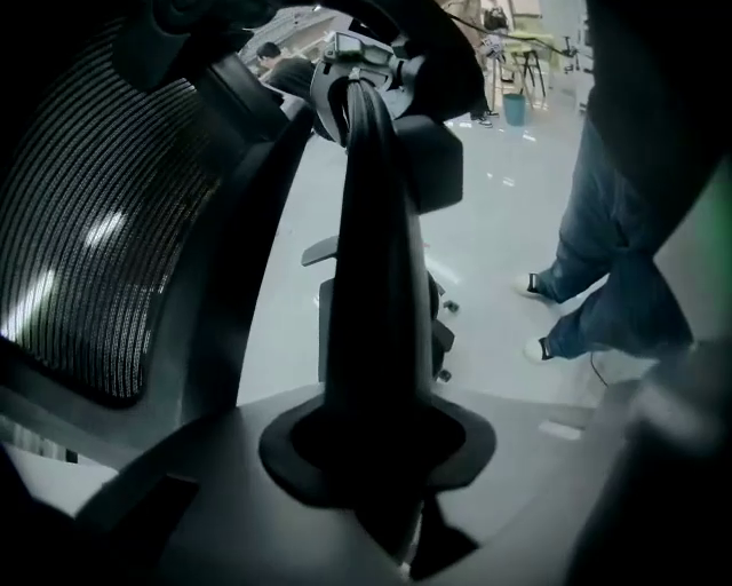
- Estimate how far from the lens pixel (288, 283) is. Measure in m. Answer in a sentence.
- From the lens, pixel (288, 283) is about 1.86 metres away.
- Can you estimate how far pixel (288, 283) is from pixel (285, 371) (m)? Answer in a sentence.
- A straight line from pixel (285, 371) to pixel (288, 283) would be 0.95 metres long.
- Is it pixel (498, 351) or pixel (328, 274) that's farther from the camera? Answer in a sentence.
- Out of pixel (498, 351) and pixel (328, 274), the one further from the camera is pixel (328, 274).
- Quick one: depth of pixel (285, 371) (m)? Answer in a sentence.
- Seen from the camera, pixel (285, 371) lies at a depth of 1.51 metres.
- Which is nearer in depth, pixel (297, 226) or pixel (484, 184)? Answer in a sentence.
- In the depth comparison of pixel (297, 226) and pixel (484, 184), the closer one is pixel (484, 184).
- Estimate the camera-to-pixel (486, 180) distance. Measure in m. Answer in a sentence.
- The distance between the lens and pixel (486, 180) is 1.04 metres.
